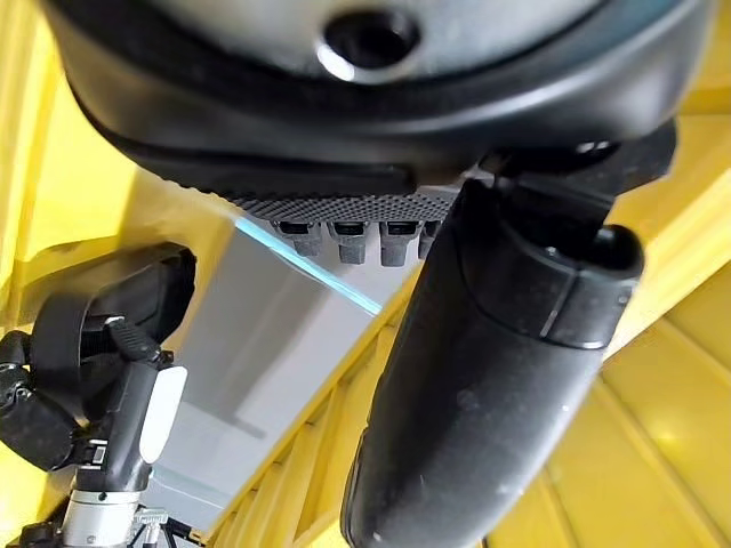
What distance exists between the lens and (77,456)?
9.26 inches

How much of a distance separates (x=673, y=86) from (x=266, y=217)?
0.298 ft

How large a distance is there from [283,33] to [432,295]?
0.05 meters

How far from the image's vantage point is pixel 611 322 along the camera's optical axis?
0.213 ft

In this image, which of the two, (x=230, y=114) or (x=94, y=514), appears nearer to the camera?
(x=230, y=114)

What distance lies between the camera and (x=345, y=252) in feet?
0.36

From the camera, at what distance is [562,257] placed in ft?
0.20

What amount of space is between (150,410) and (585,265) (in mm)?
295

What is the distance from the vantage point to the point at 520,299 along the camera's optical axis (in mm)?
65

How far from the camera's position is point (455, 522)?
0.09 metres

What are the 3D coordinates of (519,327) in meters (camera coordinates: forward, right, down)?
(0.068, 0.027, 0.008)

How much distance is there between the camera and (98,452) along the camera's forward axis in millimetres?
237

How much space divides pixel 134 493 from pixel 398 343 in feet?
0.91

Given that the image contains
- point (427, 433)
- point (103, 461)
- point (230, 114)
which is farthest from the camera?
point (103, 461)

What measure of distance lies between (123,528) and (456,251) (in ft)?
1.07

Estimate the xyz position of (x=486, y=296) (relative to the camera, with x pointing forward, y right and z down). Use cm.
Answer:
(6.9, 2.0, 0.2)

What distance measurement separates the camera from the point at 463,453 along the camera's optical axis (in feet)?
0.27

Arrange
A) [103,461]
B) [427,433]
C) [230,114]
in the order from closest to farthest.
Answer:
[230,114]
[427,433]
[103,461]

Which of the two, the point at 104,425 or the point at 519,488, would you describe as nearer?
the point at 519,488

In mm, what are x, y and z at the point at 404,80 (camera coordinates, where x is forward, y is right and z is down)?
(50, 3, -30)

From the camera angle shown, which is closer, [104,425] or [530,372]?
[530,372]

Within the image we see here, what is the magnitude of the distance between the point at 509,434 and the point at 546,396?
0.50 inches

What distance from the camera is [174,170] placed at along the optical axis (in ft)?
0.23
